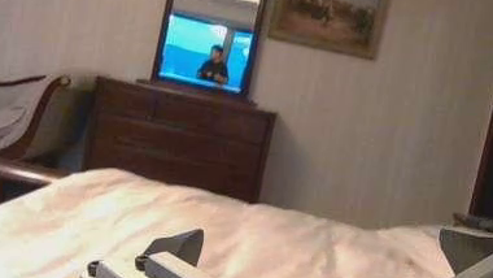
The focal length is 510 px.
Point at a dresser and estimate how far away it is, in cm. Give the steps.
Pixel: (165, 134)
Edges: (91, 119), (267, 155)
Size in pixels = sqrt((267 - 91)**2 + (155 - 119)**2) = 180 px
True size ~ 110.5 cm
Distance from the camera = focal length * true size / size in pixels = 510 * 110.5 / 180 = 313.1 cm
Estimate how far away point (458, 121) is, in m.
3.73
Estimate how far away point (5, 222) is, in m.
1.08
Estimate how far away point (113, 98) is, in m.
3.16
